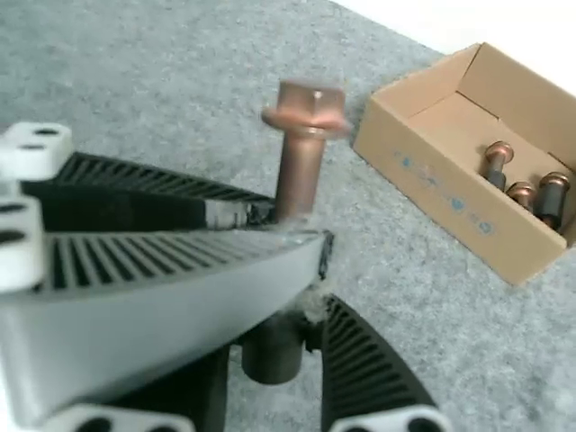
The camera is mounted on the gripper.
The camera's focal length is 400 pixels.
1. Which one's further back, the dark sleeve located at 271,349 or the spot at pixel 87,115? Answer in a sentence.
Between the dark sleeve located at 271,349 and the spot at pixel 87,115, the greater distance from the camera belongs to the spot at pixel 87,115.
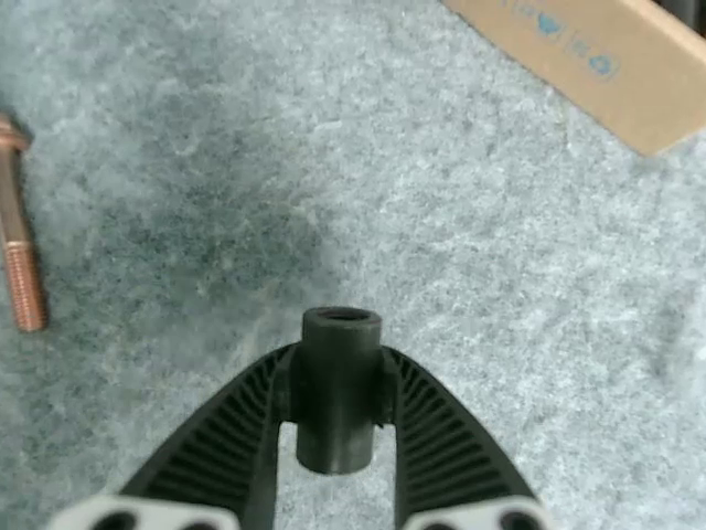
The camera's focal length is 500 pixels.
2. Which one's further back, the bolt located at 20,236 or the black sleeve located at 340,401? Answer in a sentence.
Between the bolt located at 20,236 and the black sleeve located at 340,401, the greater distance from the camera belongs to the bolt.
